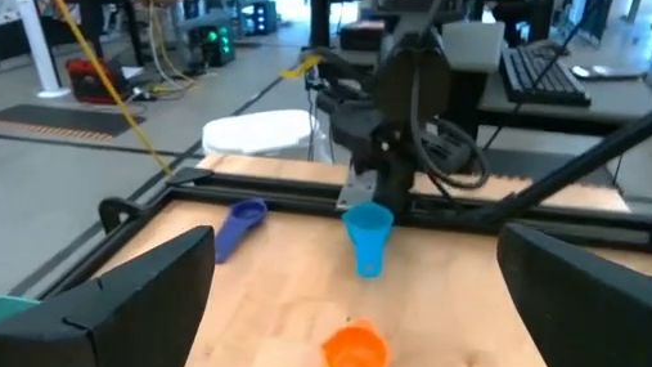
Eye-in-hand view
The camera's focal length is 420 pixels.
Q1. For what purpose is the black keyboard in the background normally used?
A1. It is normally used for typing text and commands into a computer.

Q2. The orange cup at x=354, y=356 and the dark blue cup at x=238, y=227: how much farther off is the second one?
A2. 194 millimetres

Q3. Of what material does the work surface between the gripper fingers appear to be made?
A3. Light-coloured wood

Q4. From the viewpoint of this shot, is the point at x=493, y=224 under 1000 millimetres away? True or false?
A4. True

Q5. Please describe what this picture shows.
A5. The picture shows a purple, a blue and an orange scoop-like cup on a light-coloured work surface between two dark gripper fingers, with robotic equipment and a keyboard behind them.

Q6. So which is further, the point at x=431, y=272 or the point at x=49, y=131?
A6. The point at x=49, y=131

